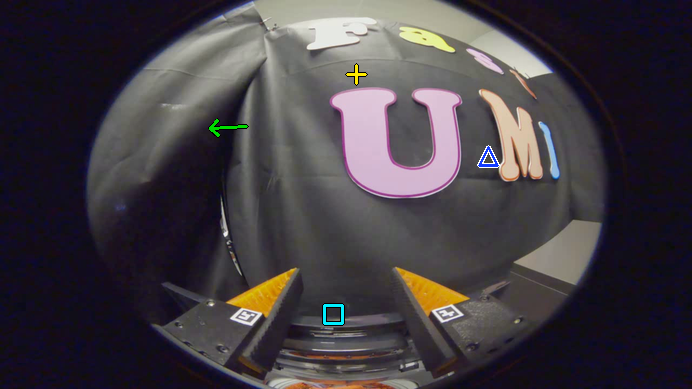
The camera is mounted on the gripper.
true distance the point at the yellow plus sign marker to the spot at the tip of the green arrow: 358 millimeters.
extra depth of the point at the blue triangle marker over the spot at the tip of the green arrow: 117 millimeters.
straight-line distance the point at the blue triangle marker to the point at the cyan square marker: 630 millimeters.
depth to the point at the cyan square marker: 402 millimeters.
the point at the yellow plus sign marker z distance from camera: 330 millimeters.
